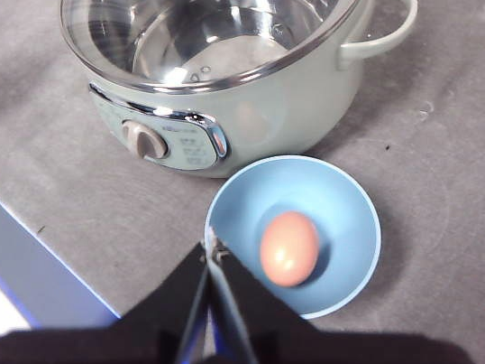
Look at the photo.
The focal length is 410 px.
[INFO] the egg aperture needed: 4.3 cm
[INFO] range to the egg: 29.6 cm
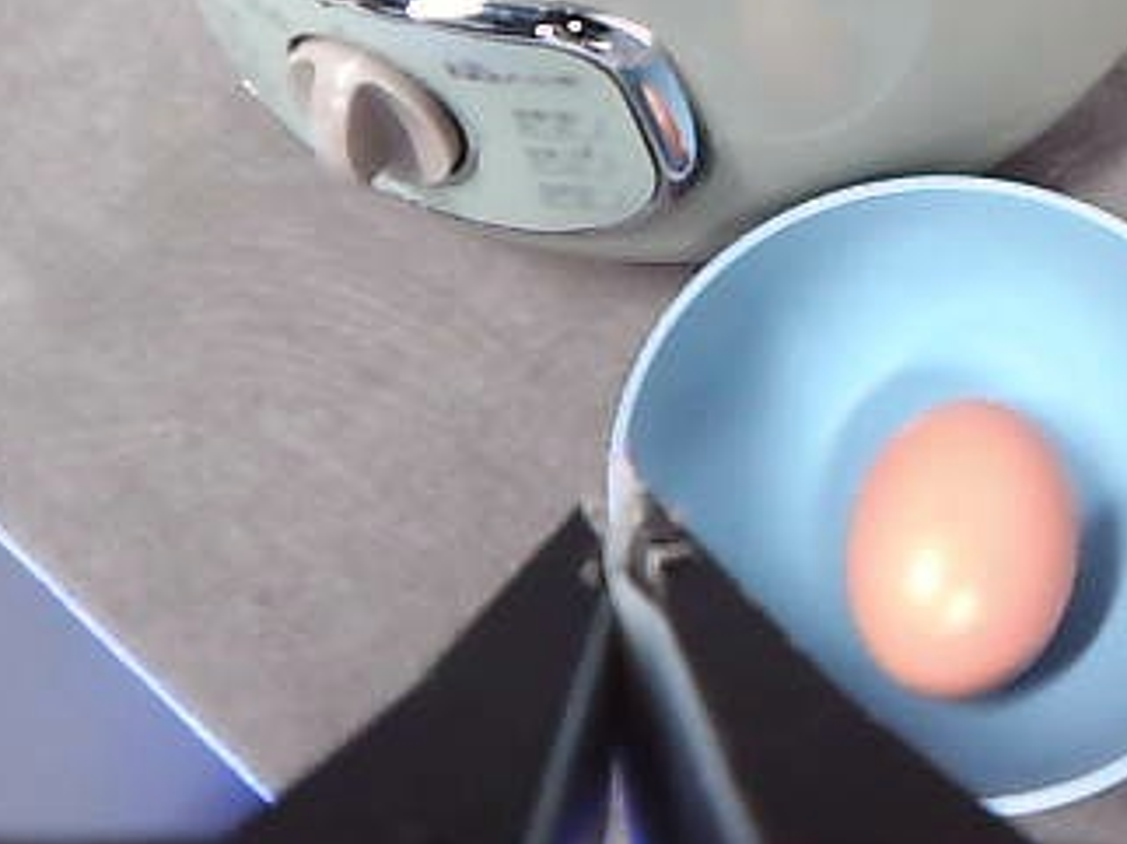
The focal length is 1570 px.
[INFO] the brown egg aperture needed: 4.3 cm
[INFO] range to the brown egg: 29.3 cm
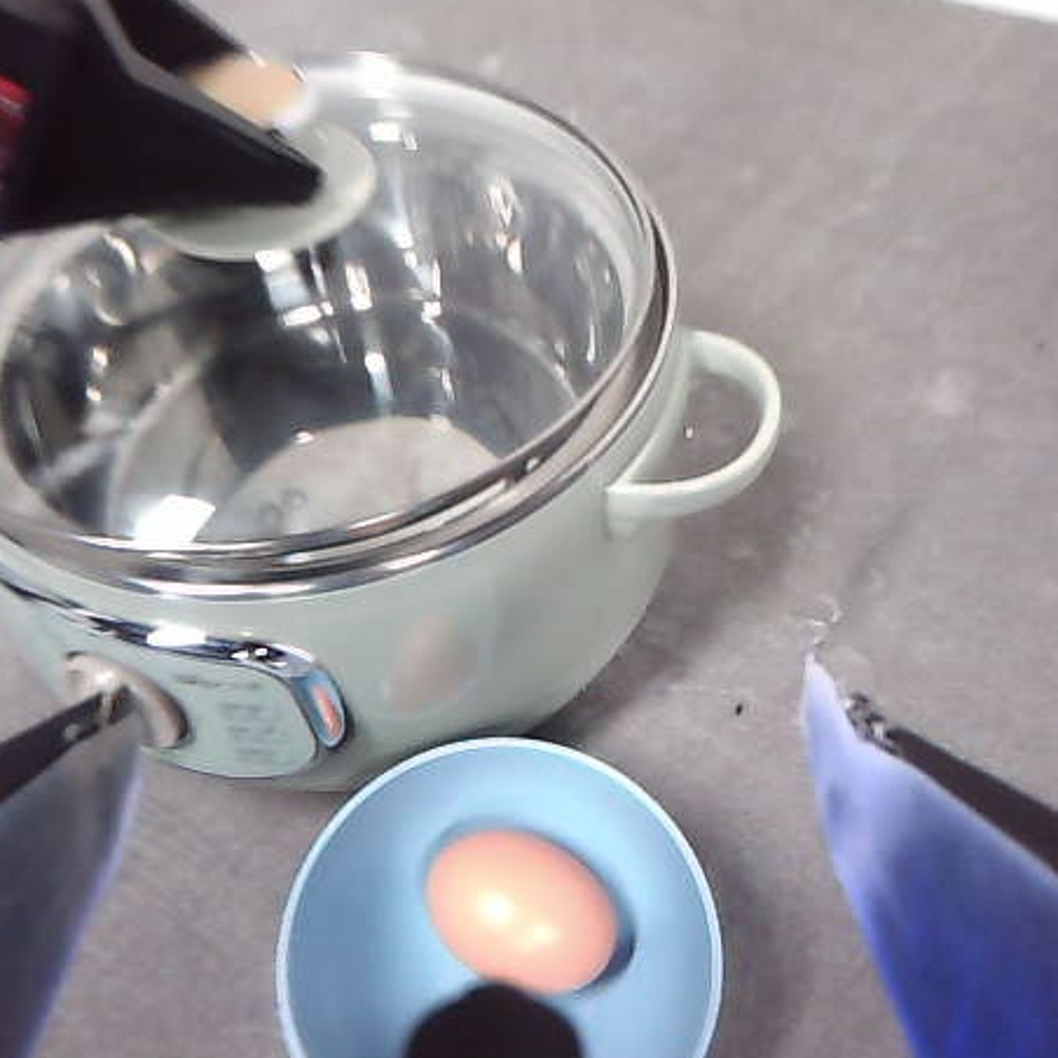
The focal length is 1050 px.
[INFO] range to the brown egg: 31.2 cm
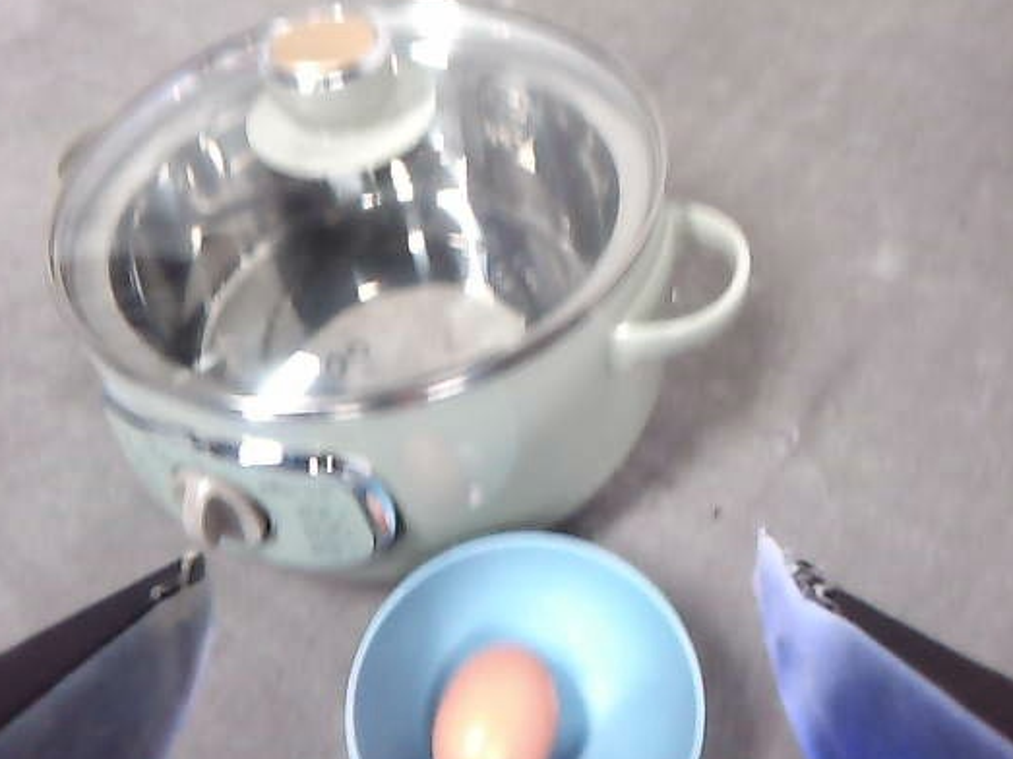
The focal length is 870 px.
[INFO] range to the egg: 30.7 cm
